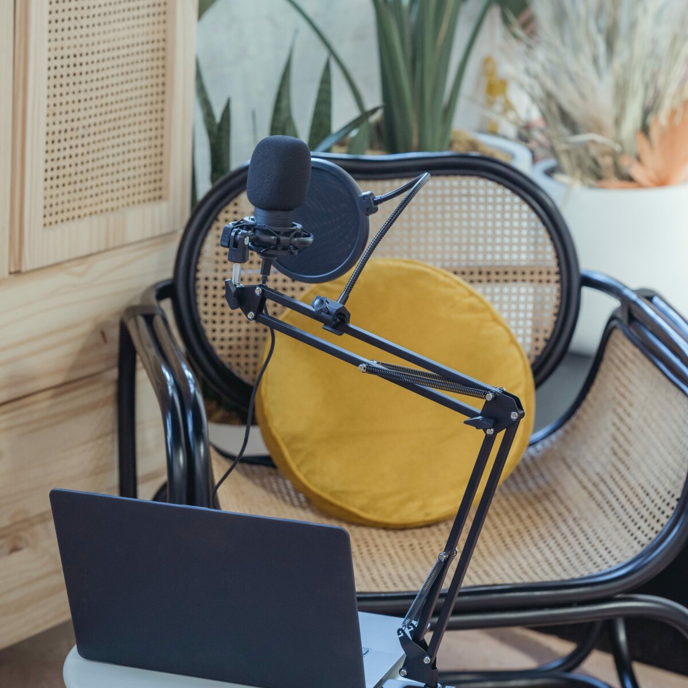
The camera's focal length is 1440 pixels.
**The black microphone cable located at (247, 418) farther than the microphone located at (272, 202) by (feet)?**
Something like 1.1 ft.

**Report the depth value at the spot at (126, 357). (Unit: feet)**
7.6 ft, roughly.

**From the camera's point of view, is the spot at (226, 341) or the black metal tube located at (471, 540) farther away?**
The spot at (226, 341) sits farther back.

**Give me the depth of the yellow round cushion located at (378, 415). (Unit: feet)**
Maybe 7.7 ft.

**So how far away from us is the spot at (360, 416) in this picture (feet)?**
It's roughly 7.7 ft from the lens.

